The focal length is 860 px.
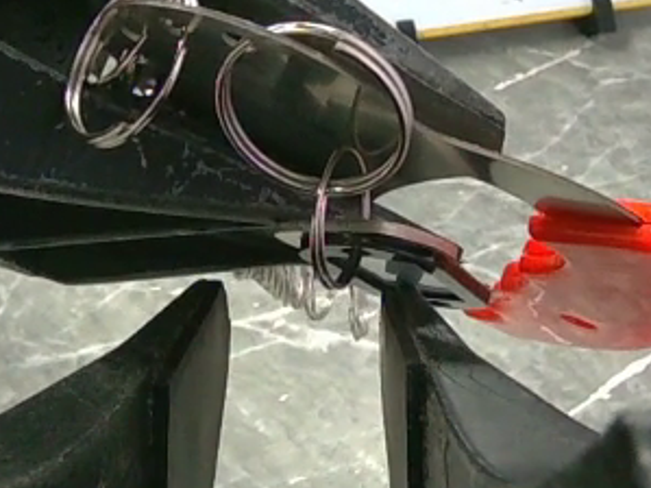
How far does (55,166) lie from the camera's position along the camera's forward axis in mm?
106

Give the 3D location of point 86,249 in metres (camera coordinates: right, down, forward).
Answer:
(-0.044, 0.001, 0.158)

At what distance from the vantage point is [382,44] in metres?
0.135

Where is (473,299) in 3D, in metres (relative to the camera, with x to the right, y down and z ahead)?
(0.026, 0.010, 0.150)

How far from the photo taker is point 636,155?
0.543 m

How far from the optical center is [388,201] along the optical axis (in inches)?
21.14

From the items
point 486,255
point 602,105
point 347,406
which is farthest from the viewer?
point 602,105

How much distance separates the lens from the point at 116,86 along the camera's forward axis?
11.0 centimetres

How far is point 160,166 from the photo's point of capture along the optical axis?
115mm

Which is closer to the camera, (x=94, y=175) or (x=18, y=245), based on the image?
(x=94, y=175)

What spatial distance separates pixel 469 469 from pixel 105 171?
6.2cm

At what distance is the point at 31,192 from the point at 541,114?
51.6 cm

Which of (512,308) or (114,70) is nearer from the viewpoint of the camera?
(114,70)

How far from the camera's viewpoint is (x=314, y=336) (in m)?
0.470

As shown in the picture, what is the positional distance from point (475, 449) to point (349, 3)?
80mm

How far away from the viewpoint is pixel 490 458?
0.240 feet

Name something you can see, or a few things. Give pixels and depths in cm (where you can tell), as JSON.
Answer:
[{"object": "red clip", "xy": [602, 271], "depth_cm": 11.6}, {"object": "hanging rings", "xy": [316, 107]}]

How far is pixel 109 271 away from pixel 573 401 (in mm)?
322
